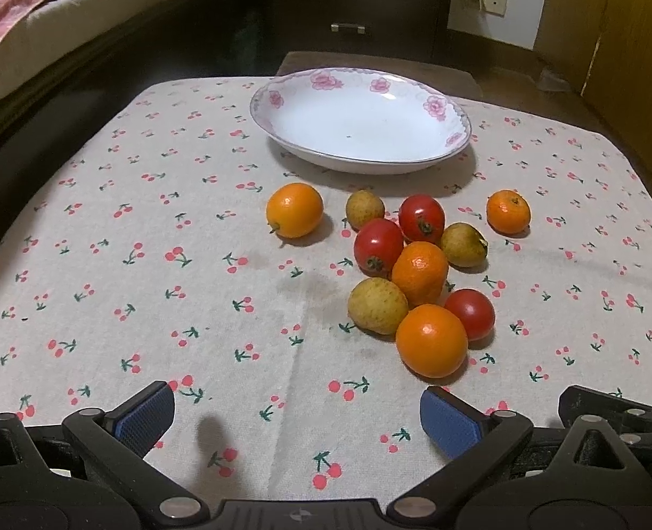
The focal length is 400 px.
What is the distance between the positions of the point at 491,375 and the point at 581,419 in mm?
114

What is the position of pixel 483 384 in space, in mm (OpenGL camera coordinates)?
(82, -60, -187)

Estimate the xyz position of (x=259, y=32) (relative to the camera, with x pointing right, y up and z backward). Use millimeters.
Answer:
(-176, 660, -974)

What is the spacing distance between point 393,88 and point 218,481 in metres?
0.37

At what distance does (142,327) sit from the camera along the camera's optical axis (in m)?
0.20

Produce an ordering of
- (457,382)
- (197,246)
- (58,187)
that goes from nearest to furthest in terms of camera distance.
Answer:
(457,382)
(197,246)
(58,187)

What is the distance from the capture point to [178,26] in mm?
563

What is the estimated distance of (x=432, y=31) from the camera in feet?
3.13

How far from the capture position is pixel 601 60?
0.82m

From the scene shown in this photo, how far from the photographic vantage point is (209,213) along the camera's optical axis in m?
0.26

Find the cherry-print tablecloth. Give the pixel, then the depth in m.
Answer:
(141, 270), 0.224 m

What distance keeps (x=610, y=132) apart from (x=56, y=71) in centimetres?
118.8

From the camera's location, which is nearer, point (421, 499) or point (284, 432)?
point (421, 499)

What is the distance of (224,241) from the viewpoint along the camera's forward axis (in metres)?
0.24

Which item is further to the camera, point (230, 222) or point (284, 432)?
point (230, 222)

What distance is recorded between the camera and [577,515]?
0.157 feet

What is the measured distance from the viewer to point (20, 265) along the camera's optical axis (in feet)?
0.71

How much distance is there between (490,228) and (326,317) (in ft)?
0.47
